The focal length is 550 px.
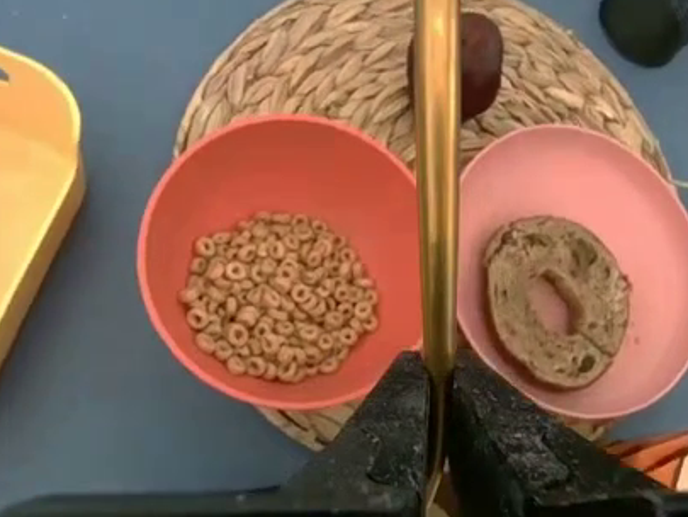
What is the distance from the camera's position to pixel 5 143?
33.7 centimetres

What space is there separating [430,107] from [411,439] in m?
0.048

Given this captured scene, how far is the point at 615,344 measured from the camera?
1.105 feet

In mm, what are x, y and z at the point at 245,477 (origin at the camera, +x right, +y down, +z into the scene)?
(-55, 124, 315)

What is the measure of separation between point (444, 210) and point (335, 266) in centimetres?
24.0

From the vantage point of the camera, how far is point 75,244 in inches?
13.14

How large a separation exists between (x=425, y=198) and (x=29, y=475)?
0.301 meters

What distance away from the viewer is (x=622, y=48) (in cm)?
44.9

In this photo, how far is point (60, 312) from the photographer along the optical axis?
1.057 ft

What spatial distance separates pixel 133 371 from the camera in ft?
1.051

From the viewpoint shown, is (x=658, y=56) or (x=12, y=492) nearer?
(x=12, y=492)

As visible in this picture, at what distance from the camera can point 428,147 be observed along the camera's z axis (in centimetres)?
8.5

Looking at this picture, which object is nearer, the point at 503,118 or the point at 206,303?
the point at 206,303

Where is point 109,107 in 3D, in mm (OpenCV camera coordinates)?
(-145, -94, 359)

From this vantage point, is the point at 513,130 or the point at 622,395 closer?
the point at 622,395

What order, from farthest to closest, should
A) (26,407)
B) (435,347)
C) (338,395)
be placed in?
(26,407) > (338,395) > (435,347)

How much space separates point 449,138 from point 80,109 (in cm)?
33.3

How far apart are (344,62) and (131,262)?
195mm

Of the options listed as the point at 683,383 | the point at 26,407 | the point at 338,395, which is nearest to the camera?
the point at 338,395

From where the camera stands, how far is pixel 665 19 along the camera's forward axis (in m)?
0.415

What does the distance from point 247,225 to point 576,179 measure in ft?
0.763

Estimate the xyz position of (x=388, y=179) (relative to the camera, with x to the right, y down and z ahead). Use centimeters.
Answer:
(2.5, -4.3, 30.3)

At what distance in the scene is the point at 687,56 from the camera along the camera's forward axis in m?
0.466
